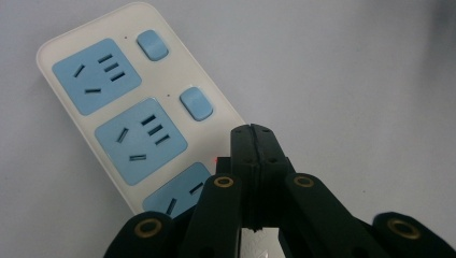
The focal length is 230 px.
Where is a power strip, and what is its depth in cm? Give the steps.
Location: (156, 117)
Edge pixels: (90, 144), (201, 68)
Size in the image = sqrt((201 - 90)^2 + (144 - 68)^2) = 135 px
Real size: about 7.0 cm
Depth = focal length * real size / size in the image = 230 * 7.0 / 135 = 11.9 cm
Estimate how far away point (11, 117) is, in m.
0.138
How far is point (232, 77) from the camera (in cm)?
16.4
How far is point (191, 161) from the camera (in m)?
0.117
